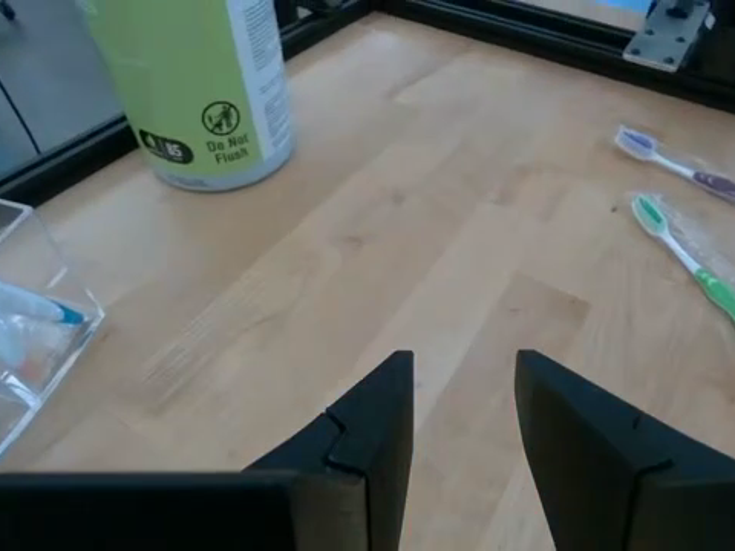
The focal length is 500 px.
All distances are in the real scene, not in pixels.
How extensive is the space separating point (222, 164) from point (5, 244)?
0.141 metres

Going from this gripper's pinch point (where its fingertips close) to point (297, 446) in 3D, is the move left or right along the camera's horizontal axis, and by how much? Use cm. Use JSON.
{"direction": "left", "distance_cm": 3.0}

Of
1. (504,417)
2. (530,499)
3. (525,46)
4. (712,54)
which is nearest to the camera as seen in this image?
(530,499)

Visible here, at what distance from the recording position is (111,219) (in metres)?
0.343

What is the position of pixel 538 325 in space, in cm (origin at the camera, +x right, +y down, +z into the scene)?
(9.7, 2.8, 27.3)

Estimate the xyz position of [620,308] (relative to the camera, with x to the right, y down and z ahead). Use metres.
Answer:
(0.149, 0.019, 0.277)

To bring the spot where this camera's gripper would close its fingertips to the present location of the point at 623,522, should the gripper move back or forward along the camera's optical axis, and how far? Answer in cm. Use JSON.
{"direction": "back", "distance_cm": 4.9}

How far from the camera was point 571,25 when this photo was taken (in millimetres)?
487

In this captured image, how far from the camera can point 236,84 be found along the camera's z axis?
30.8cm

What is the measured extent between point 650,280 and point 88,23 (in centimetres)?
35.7

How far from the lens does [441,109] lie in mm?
423

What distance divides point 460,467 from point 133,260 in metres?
0.229

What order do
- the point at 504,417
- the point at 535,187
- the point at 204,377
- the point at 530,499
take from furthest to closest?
the point at 535,187
the point at 204,377
the point at 504,417
the point at 530,499

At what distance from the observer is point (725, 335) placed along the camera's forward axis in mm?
260

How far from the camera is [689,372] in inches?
9.74

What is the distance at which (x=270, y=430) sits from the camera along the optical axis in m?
0.240

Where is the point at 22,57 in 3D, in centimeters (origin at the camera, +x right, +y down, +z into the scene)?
(-149.2, -94.9, 230.7)

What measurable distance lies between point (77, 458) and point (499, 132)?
0.352 m

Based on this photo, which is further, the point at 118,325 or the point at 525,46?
the point at 525,46

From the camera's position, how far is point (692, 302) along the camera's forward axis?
0.908 ft

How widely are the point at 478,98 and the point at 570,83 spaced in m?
0.095

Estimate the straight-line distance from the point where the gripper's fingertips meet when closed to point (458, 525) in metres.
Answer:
0.133

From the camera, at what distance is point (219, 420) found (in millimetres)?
245

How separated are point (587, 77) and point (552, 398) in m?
0.463

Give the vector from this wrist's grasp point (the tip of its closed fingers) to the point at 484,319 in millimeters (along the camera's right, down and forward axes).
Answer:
(46, 5, 169)

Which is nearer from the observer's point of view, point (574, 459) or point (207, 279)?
point (574, 459)
